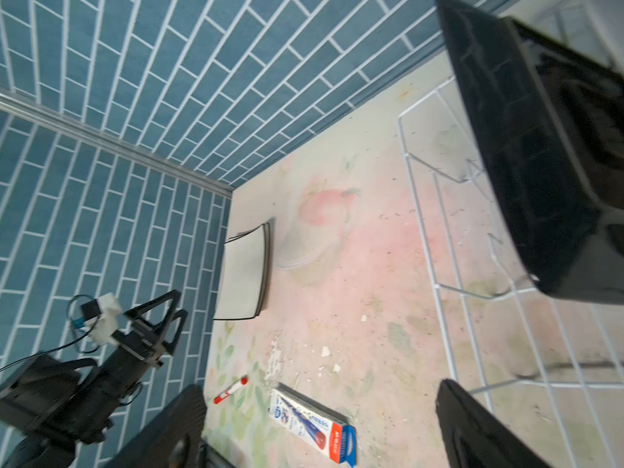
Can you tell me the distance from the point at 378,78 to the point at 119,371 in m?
0.644

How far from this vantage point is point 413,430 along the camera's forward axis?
12.87 inches

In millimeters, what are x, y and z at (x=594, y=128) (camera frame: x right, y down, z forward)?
(171, -60, 159)

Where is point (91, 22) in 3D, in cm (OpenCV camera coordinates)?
(-38.2, -34.2, 47.9)

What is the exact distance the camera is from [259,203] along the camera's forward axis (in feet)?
2.572

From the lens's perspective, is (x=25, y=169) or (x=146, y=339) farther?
(x=25, y=169)

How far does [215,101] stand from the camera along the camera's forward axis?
62.2cm

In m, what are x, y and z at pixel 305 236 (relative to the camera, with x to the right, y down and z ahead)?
(-0.012, 0.007, 0.585)

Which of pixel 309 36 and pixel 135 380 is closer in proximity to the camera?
pixel 135 380

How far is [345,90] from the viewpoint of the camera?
0.567m

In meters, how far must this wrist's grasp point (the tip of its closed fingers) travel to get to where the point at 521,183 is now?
0.133

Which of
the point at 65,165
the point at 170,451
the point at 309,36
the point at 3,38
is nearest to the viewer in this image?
the point at 170,451

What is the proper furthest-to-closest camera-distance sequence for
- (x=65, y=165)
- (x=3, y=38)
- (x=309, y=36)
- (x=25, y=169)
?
1. (x=65, y=165)
2. (x=25, y=169)
3. (x=3, y=38)
4. (x=309, y=36)

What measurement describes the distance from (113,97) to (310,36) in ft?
1.586

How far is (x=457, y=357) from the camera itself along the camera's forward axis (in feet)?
1.031

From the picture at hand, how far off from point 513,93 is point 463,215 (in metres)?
0.228

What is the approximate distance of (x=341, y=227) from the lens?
51.3 centimetres

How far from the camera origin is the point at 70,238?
2.190ft

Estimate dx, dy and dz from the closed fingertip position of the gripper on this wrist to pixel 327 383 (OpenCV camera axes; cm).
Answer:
(2.6, 18.7, 35.2)

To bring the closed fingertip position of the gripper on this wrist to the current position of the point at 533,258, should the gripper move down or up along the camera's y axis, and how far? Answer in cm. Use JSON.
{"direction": "up", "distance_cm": 4.4}

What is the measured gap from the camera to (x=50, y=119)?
26.80 inches

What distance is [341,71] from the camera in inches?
20.87

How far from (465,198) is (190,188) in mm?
835

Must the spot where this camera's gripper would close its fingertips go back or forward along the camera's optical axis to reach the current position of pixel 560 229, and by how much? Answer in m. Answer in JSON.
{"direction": "forward", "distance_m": 0.024}

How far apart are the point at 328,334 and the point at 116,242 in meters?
0.644

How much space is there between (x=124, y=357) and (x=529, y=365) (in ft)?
1.669
